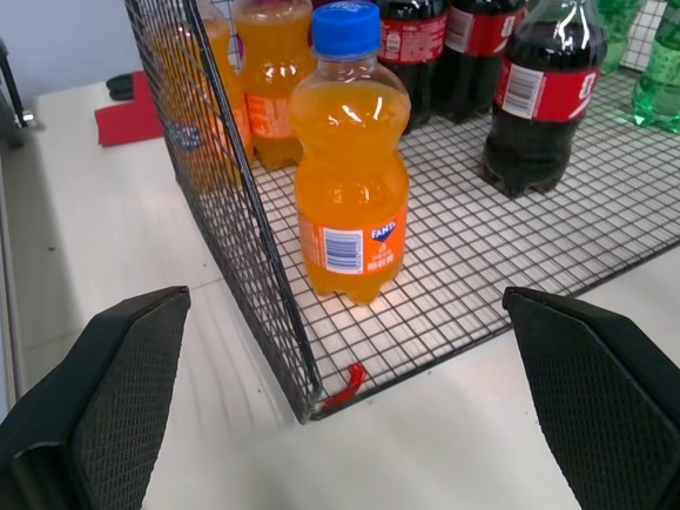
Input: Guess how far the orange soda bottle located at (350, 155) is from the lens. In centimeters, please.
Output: Somewhere near 22cm.
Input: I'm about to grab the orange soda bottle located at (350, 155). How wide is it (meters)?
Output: Probably around 0.05m.
